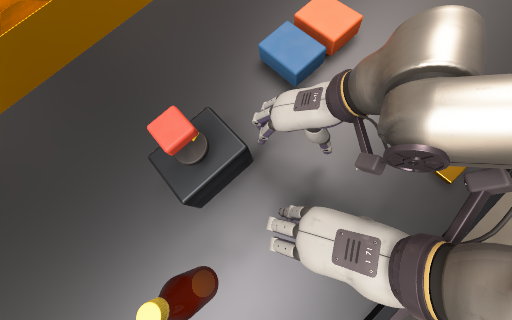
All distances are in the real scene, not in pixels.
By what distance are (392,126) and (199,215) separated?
0.401m

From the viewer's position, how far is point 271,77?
0.557 meters

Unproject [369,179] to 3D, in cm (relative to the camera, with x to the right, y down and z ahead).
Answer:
(22.9, 3.9, 45.1)

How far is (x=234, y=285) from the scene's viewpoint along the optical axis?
426 mm

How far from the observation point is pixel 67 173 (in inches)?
21.76

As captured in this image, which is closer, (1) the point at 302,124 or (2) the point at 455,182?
(1) the point at 302,124

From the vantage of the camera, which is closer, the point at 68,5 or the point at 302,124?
the point at 302,124

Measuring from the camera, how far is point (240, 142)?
41.6cm

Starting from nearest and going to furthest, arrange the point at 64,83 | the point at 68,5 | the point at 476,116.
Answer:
the point at 476,116 → the point at 64,83 → the point at 68,5

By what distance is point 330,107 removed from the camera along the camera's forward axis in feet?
0.917

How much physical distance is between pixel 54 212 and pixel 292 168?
0.563m

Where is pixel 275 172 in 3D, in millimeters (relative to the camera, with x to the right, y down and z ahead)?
(42, 27, 482)

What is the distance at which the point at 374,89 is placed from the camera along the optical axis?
22.1cm

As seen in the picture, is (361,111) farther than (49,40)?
No

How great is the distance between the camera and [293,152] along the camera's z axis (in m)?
0.490

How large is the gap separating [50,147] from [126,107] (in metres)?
0.222

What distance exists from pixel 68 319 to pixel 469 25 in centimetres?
74.1

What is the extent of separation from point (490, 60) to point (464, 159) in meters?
0.542

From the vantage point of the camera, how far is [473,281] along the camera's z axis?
0.134 metres

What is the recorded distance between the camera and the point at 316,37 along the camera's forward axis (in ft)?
1.767

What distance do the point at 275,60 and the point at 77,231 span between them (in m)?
0.594

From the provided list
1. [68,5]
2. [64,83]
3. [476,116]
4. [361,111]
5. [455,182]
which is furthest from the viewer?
[68,5]

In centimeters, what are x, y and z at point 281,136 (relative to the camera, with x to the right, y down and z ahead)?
(5.8, -5.3, 50.5)
